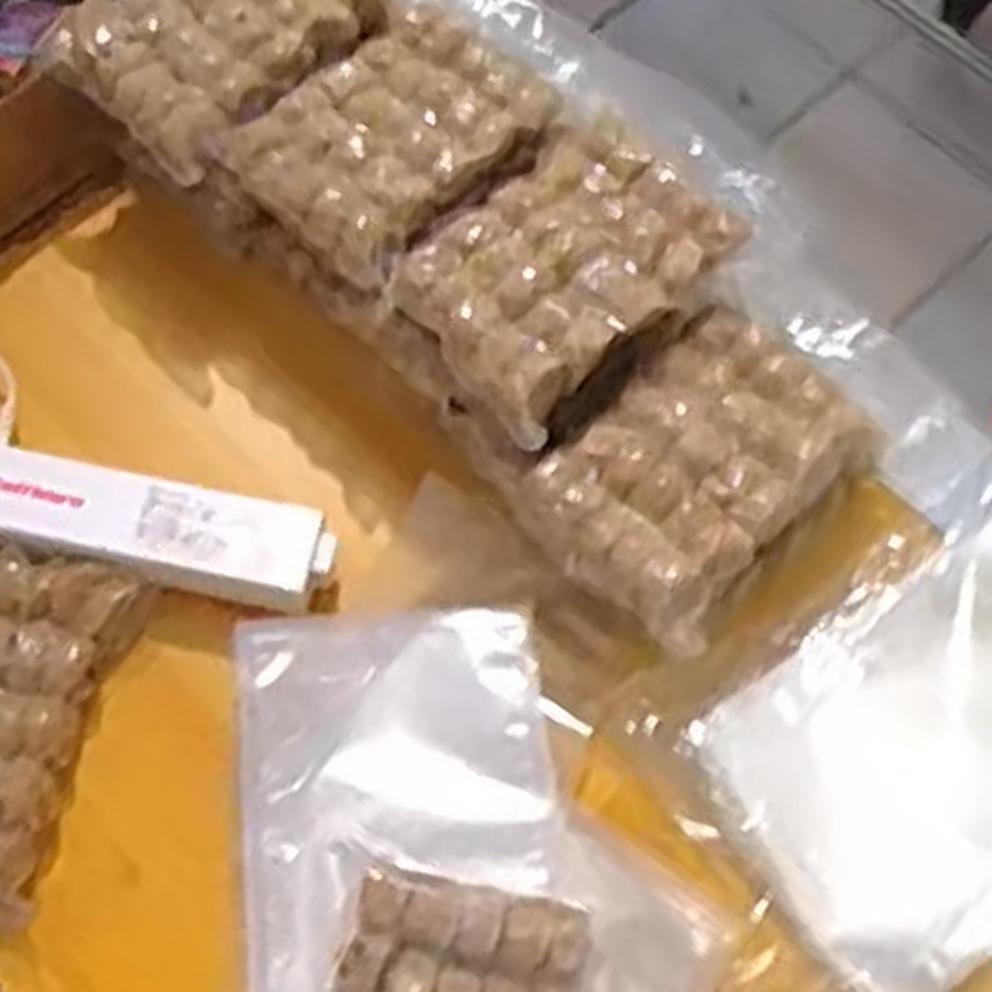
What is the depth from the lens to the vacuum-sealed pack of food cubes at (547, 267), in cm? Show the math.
Edge pixels: (456, 399), (690, 185)
Physical size across the view ≈ 18.6 cm
Apparent size = √((690 - 456)² + (399 - 185)²) = 317 px
Focal length ≈ 1380 px
Depth = focal length × physical size / apparent size = 1380 × 18.6 / 317 = 81.0 cm
